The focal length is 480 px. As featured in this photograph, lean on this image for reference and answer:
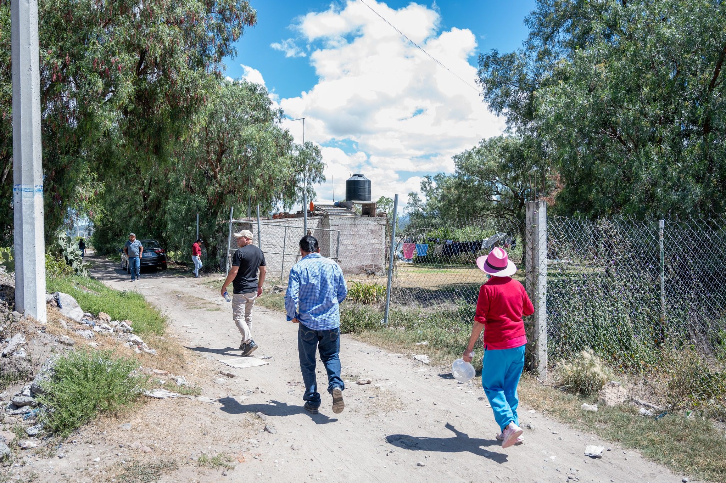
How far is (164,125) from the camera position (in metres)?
14.2

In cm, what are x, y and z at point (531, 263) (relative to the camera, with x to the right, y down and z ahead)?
(201, 26, 578)

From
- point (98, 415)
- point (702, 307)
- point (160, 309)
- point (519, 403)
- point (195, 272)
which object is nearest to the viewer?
point (98, 415)

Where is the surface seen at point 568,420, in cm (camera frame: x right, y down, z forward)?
(199, 173, 468)

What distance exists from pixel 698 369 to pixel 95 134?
13045mm

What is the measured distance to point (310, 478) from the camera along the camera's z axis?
3.57m

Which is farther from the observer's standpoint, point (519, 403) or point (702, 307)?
point (702, 307)

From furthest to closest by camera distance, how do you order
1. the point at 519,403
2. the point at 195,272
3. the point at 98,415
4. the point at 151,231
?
1. the point at 151,231
2. the point at 195,272
3. the point at 519,403
4. the point at 98,415

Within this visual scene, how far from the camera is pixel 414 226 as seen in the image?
8.64 meters

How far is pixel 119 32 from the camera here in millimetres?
12258

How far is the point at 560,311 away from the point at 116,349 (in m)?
5.48

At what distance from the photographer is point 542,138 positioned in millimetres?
13781

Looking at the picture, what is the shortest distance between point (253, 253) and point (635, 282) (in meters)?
5.23

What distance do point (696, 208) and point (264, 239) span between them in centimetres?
1482

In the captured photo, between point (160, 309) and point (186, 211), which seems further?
point (186, 211)

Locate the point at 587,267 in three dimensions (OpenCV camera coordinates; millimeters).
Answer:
(2853, 325, 6141)

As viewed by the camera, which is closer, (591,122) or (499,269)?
(499,269)

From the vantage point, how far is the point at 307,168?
38812 millimetres

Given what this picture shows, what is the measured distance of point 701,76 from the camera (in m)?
8.89

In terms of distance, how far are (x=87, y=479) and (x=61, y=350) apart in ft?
7.75

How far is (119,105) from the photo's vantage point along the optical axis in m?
12.6

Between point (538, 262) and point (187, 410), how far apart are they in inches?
163

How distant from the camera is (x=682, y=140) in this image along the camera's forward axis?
9.12m
